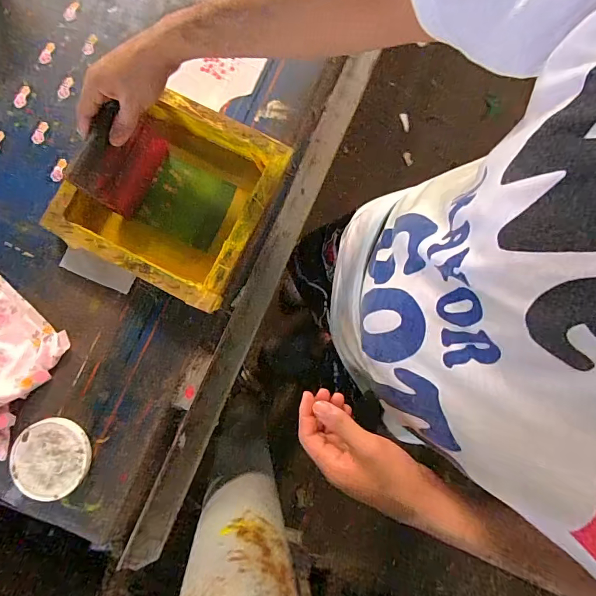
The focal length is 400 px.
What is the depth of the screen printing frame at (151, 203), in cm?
52.4
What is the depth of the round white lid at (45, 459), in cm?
48.6
